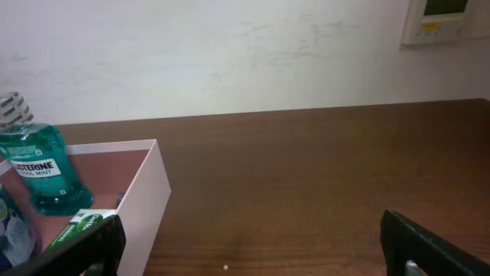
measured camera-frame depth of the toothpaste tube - 31 centimeters
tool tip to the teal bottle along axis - 19 centimeters
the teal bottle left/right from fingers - 25 centimeters to the left
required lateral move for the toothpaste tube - left
